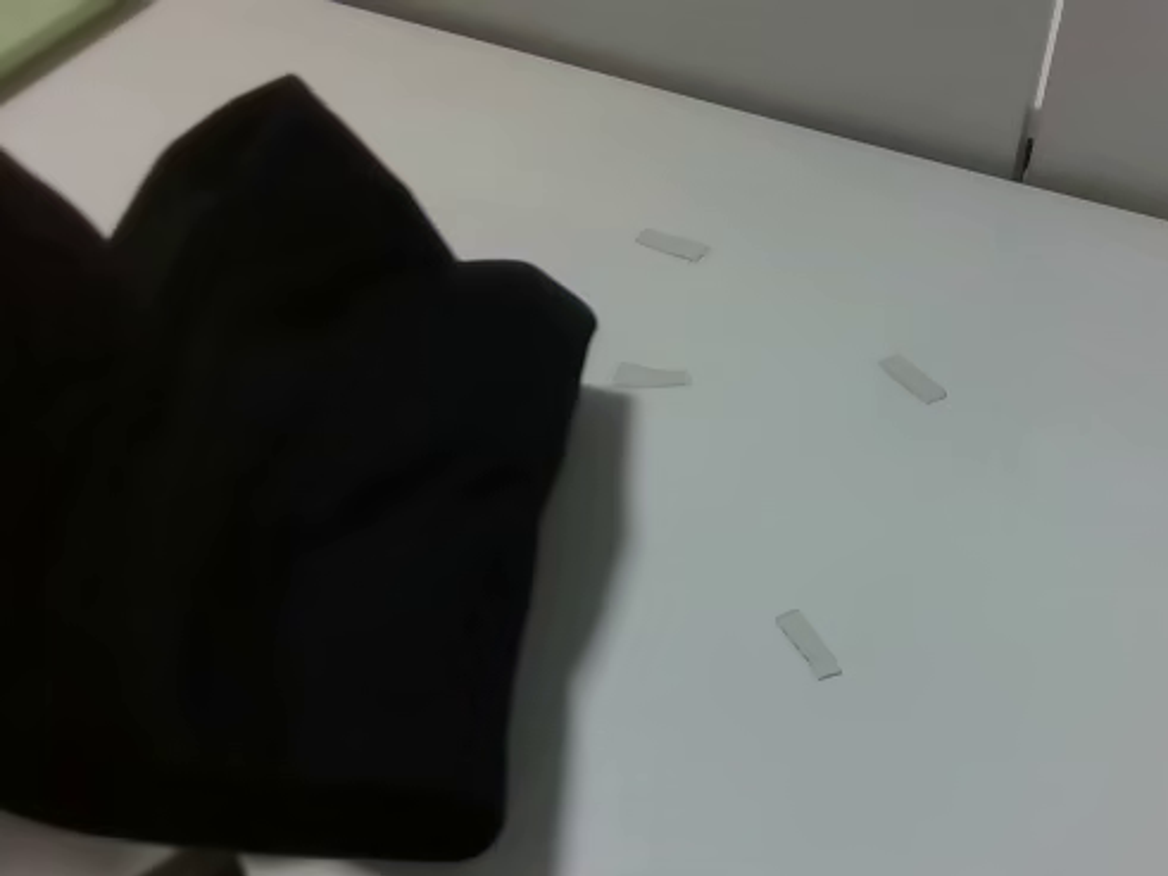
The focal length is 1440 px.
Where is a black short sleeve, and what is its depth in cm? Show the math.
Pixel: (265, 527)
Opposite edges: (297, 79), (297, 855)
Apparent span = 855 - 79 = 776 px
Physical span ≈ 25.0 cm
Distance = focal length × physical span / apparent span = 1440 × 25.0 / 776 = 46.4 cm
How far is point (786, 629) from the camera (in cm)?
49.6
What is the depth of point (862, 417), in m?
0.574
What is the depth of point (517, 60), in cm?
74.2
